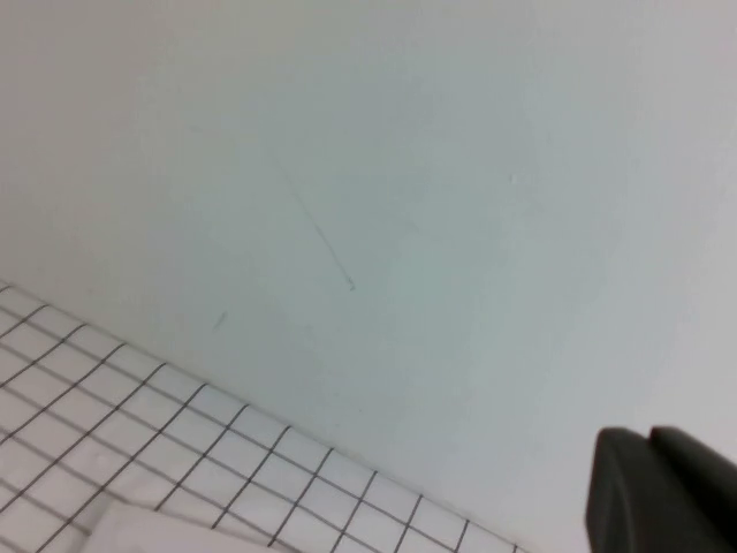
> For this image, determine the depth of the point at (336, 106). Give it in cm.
Approx. 48.7 cm
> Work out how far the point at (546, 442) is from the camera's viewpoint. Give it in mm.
Approx. 586 mm
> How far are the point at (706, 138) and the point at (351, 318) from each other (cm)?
Approx. 30.1 cm
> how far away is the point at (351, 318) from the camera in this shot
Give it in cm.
Approx. 59.3 cm
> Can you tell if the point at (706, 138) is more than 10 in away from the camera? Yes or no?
Yes
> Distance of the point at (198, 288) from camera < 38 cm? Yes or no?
No
